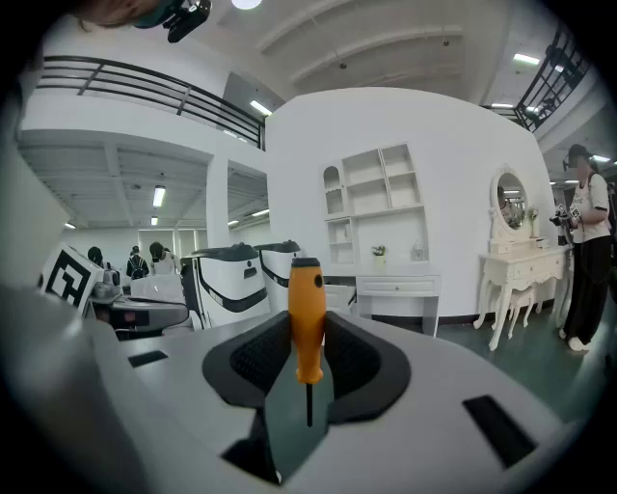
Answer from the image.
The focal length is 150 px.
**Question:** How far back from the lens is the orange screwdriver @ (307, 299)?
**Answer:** 9.6cm

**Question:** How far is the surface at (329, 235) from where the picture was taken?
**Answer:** 159.4cm

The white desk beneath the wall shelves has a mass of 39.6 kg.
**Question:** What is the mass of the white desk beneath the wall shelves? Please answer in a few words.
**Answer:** 39.6 kg

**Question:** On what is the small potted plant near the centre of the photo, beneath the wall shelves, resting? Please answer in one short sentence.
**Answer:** The small potted plant is resting on the white desk with a drawer.

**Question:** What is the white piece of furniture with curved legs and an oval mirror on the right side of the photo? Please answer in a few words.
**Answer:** A vanity table

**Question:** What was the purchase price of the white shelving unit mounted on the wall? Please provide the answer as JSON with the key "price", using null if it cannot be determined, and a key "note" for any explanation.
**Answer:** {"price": null, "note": "The purchase price cannot be determined from the photo."}

